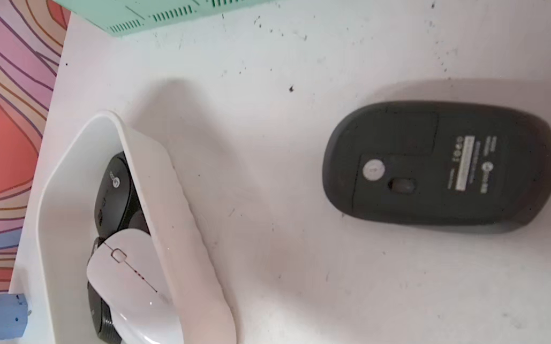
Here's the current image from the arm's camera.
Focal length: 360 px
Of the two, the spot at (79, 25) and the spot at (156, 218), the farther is the spot at (79, 25).
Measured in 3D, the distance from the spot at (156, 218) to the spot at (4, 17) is 19 inches.
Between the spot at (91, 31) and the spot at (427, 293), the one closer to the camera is the spot at (427, 293).
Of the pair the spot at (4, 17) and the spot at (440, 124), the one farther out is the spot at (4, 17).
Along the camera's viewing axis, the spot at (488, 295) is 8 inches out.
